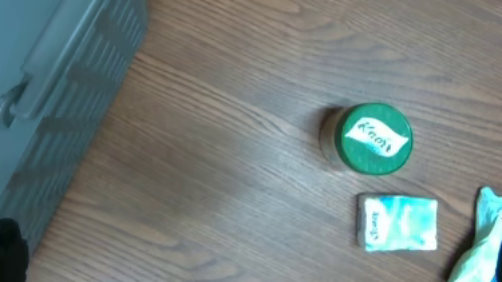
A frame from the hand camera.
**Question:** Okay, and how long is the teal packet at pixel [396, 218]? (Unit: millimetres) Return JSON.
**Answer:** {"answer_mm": 77}

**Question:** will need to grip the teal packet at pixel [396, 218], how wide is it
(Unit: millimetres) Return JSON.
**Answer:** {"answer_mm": 54}

